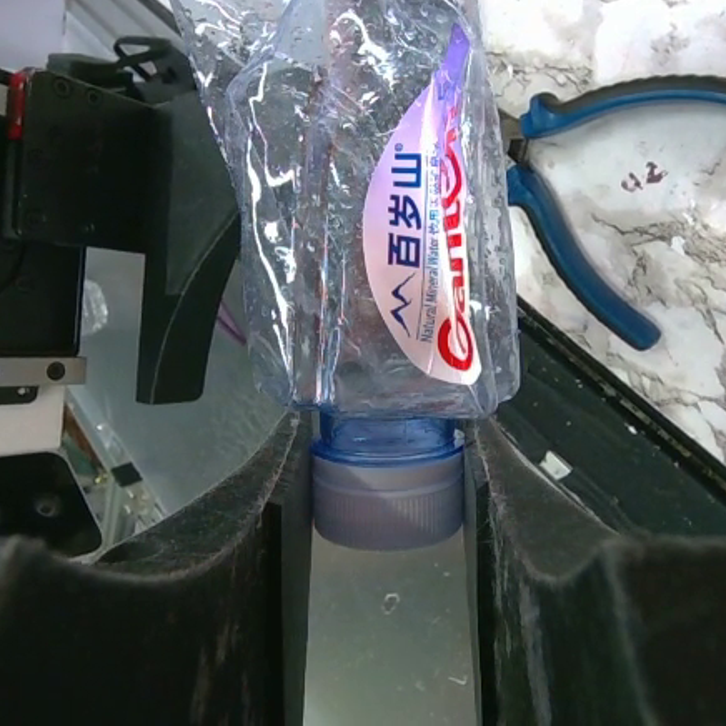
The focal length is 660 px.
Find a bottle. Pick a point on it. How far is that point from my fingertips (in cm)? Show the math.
Where the fingertips would meet: at (400, 417), depth ≈ 14.9 cm
Bottle: at (333, 35), depth ≈ 10.9 cm
Forward = object depth − fingertip depth = 10.9 − 14.9 = -4.0 cm
Right of the fingertips ≈ -1.0 cm
Down from the fingertips ≈ -6.9 cm
Straight-line distance = √(forward² + right² + down²) = √((-4.0)² + (-1.0)² + (-6.9)²) = 8.0 cm
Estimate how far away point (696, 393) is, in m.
0.303
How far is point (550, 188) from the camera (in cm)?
33.3
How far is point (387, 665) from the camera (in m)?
0.441
